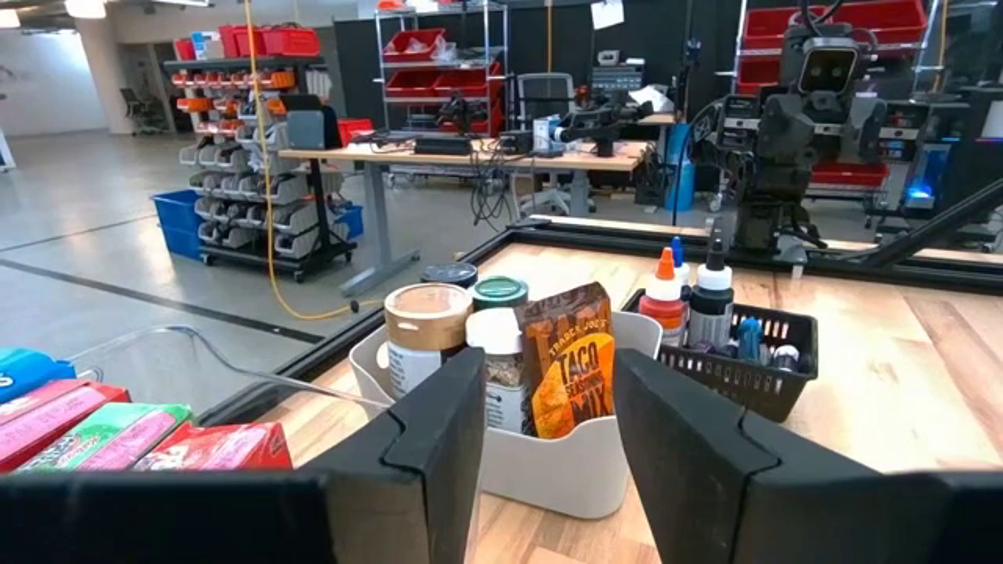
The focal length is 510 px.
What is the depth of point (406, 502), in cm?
5.4
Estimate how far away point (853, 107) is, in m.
0.473
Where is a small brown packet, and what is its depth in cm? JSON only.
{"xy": [566, 321], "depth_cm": 31.0}
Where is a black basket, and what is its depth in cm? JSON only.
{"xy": [764, 389], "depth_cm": 36.9}
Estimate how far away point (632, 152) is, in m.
2.177
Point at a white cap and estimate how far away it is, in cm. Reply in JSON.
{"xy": [492, 331], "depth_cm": 30.3}
